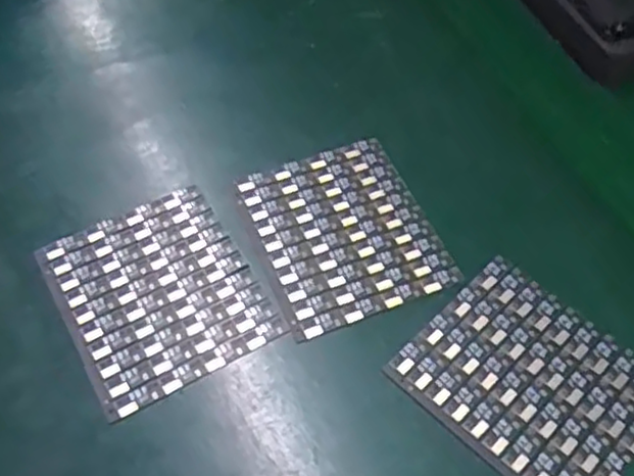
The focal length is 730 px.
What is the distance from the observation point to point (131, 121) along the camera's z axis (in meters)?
0.401

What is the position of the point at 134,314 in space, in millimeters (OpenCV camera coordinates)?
(-82, 34, 331)

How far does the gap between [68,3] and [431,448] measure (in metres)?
0.365

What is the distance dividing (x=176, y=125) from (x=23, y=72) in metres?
0.105

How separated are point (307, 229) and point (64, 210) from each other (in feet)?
0.400

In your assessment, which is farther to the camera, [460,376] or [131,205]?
[131,205]

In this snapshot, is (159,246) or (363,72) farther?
(363,72)

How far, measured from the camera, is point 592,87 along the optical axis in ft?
1.397

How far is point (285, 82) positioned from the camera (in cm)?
41.9

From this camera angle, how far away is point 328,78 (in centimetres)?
41.6

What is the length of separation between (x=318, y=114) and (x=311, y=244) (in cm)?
8.6

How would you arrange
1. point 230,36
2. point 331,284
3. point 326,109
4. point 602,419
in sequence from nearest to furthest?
1. point 602,419
2. point 331,284
3. point 326,109
4. point 230,36

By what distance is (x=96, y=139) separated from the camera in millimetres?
392

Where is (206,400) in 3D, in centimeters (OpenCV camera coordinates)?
(-4.7, 6.9, 31.0)

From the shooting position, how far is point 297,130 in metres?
0.398

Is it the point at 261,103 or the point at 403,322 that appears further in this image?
the point at 261,103

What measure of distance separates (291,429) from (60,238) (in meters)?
0.150

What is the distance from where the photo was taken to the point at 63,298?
336 mm

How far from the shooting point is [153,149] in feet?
1.279

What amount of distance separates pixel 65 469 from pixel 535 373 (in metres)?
0.199

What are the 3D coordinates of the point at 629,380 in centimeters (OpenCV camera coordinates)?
(13.6, 6.2, 31.0)

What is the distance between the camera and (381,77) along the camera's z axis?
0.421m

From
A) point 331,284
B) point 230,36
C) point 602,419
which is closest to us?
point 602,419
